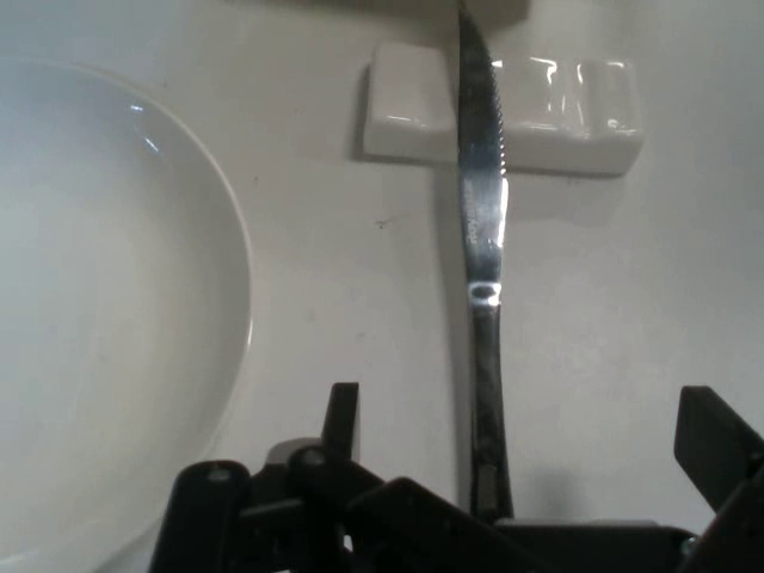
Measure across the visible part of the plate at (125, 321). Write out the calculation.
Actual size ≈ 14.8 cm
Opposite edges: (125, 85), (125, 544)
Apparent size = 544 − 85 = 459 px
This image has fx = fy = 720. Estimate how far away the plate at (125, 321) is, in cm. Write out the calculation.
Distance from the camera = focal length × actual size ÷ apparent size = 720 × 14.8 ÷ 459 = 23.2 cm
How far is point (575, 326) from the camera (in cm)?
25.9
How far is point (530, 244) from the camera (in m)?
0.269
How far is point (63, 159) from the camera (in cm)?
25.7
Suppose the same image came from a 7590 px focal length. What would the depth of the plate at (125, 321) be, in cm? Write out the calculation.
Distance from the camera = focal length × actual size ÷ apparent size = 7590 × 14.8 ÷ 459 = 244.7 cm
